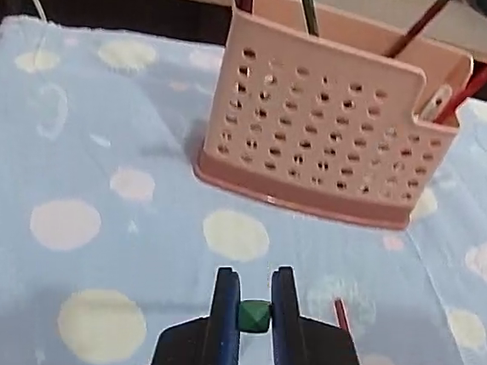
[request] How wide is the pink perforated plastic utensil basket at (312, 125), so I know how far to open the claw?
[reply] ~179 millimeters
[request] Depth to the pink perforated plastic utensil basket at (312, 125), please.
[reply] ~372 millimeters
